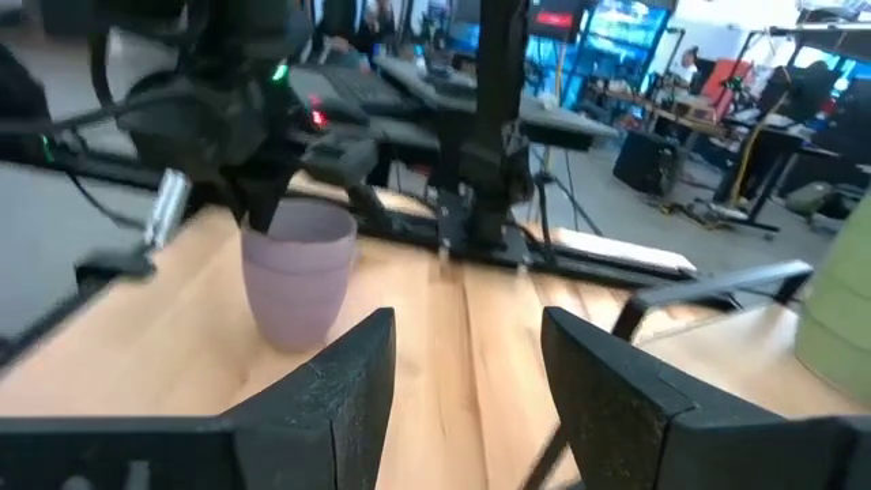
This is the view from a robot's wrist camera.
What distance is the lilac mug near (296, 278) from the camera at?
33.4 cm

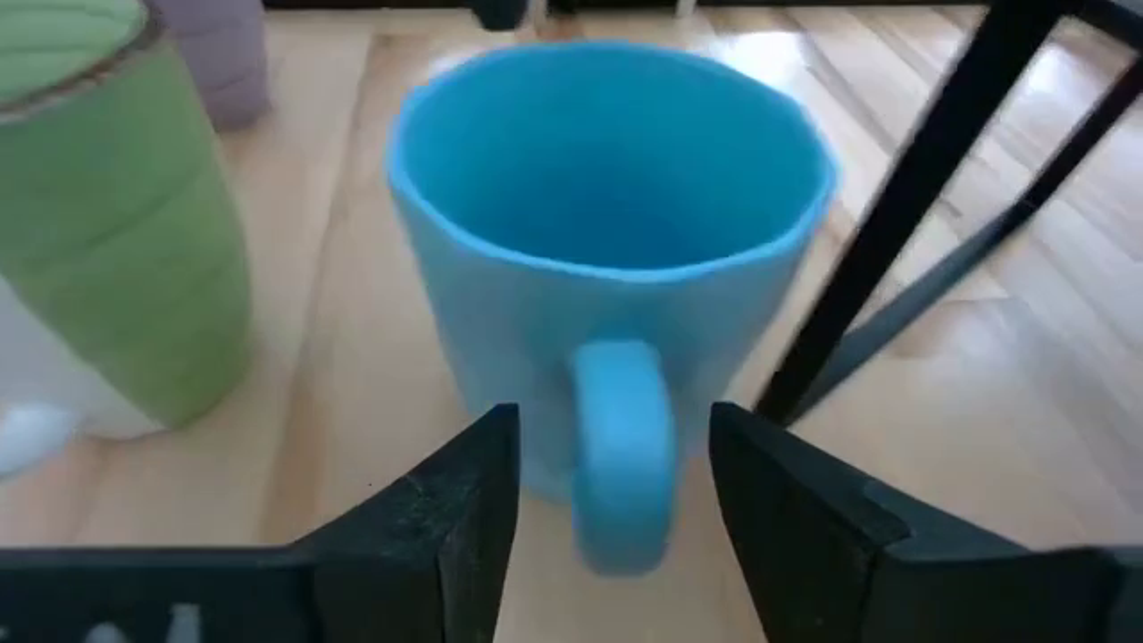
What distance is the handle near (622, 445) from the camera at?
8.6 cm

